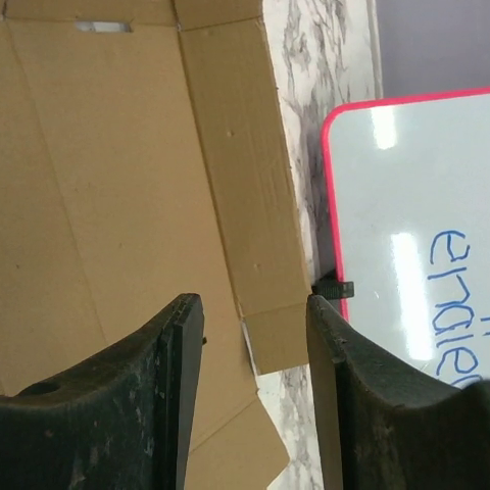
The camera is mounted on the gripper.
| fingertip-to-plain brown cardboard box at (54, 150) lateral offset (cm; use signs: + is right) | -9.1 |
